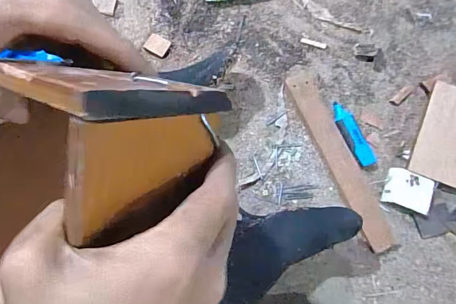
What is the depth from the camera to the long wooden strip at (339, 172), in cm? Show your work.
Opposite edges: (296, 75), (386, 251)
Physical size parallel to the image plane ≈ 27.8 cm
Size in pixels = √((386 − 296)² + (251 − 75)²) = 198 px
Focal length ≈ 370 px
Distance = focal length × physical size ÷ size in pixels = 370 × 27.8 ÷ 198 = 51.9 cm
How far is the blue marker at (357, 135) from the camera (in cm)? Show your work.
Opposite edges: (334, 102), (371, 167)
Physical size parallel to the image plane ≈ 10.5 cm
Size in pixels = √((371 − 334)² + (167 − 102)²) = 75 px
Distance = focal length × physical size ÷ size in pixels = 370 × 10.5 ÷ 75 = 51.8 cm
